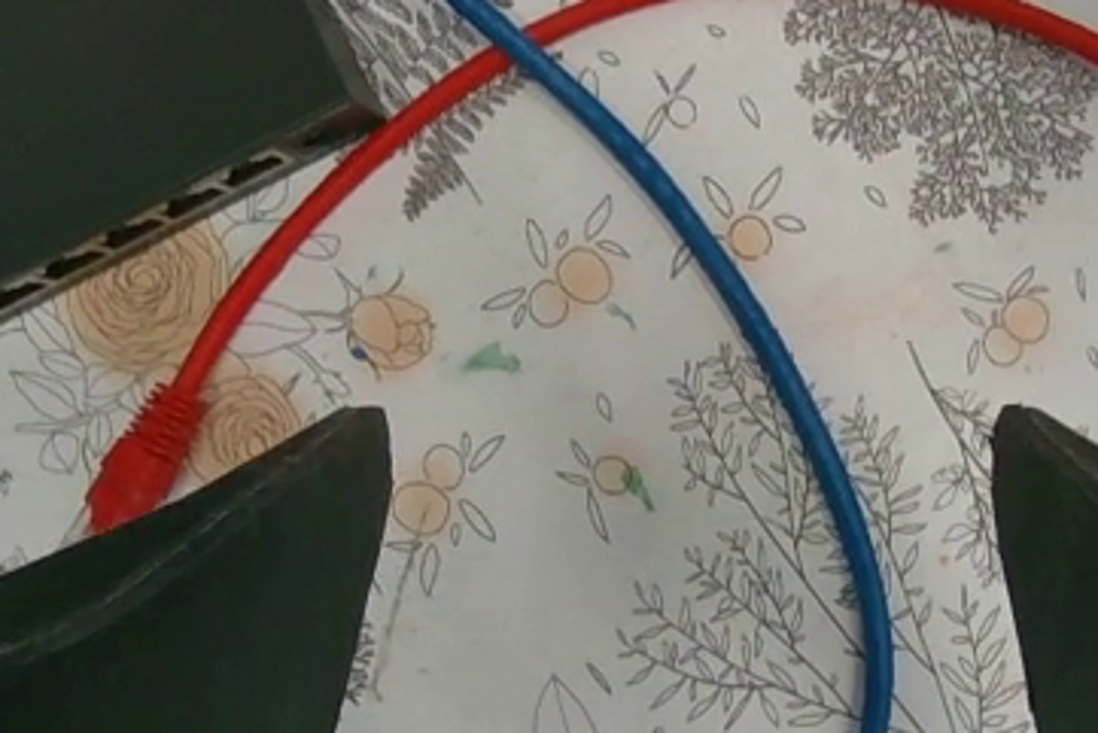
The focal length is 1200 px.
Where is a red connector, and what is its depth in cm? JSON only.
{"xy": [144, 463], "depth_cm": 24.9}
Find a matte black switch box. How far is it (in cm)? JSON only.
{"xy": [38, 31], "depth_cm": 24.5}
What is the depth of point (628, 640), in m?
0.25
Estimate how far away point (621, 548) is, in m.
0.25
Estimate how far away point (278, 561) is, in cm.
11.2
